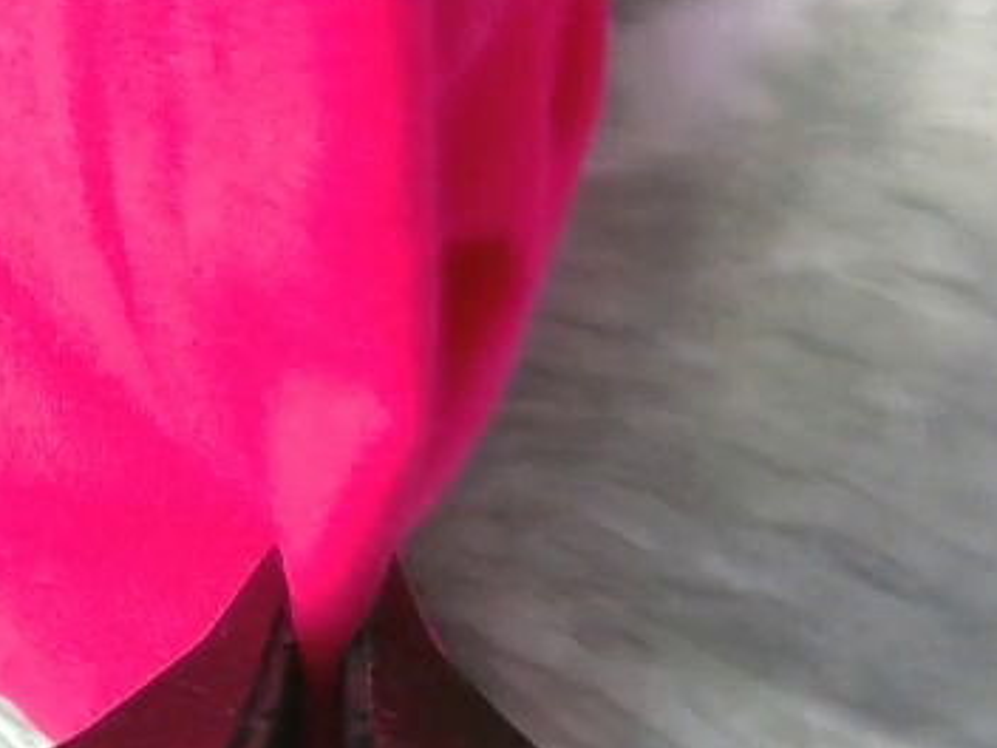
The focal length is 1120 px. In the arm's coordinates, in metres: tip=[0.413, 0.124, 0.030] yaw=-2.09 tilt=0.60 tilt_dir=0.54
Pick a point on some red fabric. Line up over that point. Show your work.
Red fabric: at (7, 179)
Where the gripper would land: (391, 509)
Error right in the picture ≈ -0.053 m
Error up in the picture ≈ 0.043 m
Picture right, in the arm's axes = (cos(yaw), sin(yaw)) = (cos(-2.09), sin(-2.09)) = (-0.496, -0.868)
Picture up, in the arm's axes = (-sin(yaw), cos(yaw)) = (0.868, -0.496)
Move = error right × picture right + error up × picture up = -0.053 × (-0.496, -0.868) + 0.043 × (0.868, -0.496) = (0.064, 0.025) m
Goal = tip + move = (0.413, 0.124) + (0.064, 0.025) = (0.477, 0.149) m
Distance to move = √(0.064² + 0.025²) = 0.069 m
Lined up already (within 0.02 m)? 0.069 ≥ 0.02, so no
